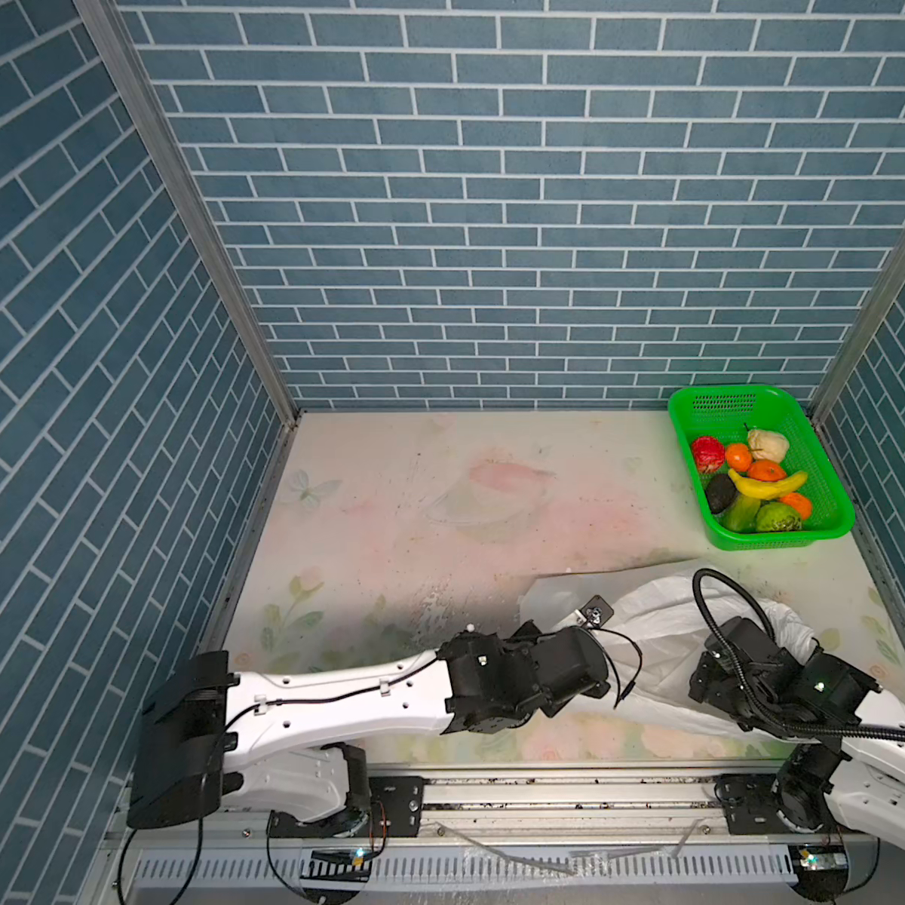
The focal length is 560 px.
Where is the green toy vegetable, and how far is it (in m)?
(741, 515), 1.007 m
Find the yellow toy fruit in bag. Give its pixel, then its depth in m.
(748, 489), 1.015 m
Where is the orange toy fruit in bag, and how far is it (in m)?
(765, 469), 1.075 m
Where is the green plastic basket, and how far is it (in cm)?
(760, 470), 107.3 cm
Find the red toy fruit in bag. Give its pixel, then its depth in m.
(709, 452), 1.092 m
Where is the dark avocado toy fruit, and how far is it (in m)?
(722, 489), 1.041 m
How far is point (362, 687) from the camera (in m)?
0.468
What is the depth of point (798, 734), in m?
0.580
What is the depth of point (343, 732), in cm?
46.8
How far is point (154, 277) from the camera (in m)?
0.841
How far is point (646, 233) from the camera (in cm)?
95.8
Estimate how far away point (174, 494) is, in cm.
87.9
